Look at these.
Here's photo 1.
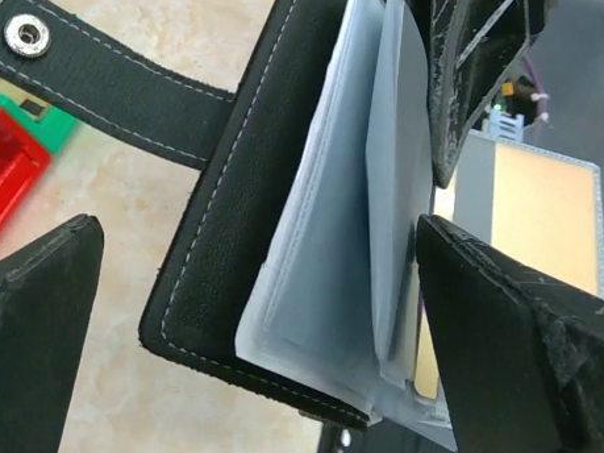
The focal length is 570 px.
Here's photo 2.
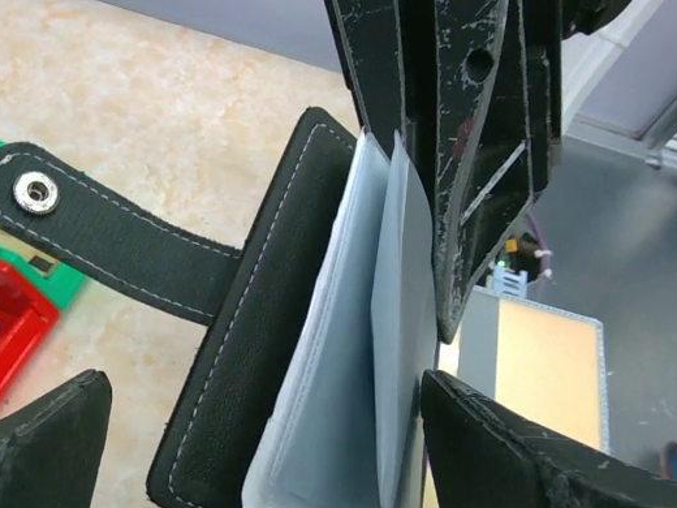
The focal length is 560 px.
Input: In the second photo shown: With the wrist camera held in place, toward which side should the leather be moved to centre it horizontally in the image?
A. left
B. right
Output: B. right
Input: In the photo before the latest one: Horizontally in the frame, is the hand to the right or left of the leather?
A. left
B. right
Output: B. right
